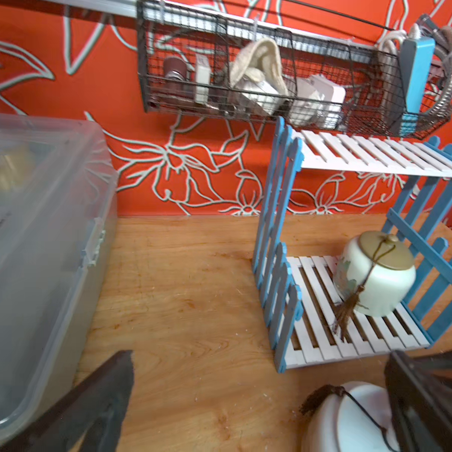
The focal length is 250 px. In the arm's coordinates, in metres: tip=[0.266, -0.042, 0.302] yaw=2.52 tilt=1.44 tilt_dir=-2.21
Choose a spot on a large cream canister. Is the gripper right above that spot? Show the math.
Large cream canister: pixel (377, 259)
Going straight down, the gripper lands: below the picture
Offset right in the picture ≈ 0.233 m
Offset up in the picture ≈ 0.268 m
Picture right, in the arm's axes = (cos(yaw), sin(yaw)) = (cos(2.52), sin(2.52)) = (-0.813, 0.582)
Picture up, in the arm's axes = (-sin(yaw), cos(yaw)) = (-0.582, -0.813)
Move = offset right × picture right + offset up × picture up = 0.233 × (-0.813, 0.582) + 0.268 × (-0.582, -0.813) = (-0.345, -0.082) m
Goal = tip + move = (0.266, -0.042) + (-0.345, -0.082) = (-0.079, -0.124) m
Distance to move = √((-0.345)² + (-0.082)²) = 0.355 m
Lined up (within 0.02 m)? 0.355 ≥ 0.02, so no
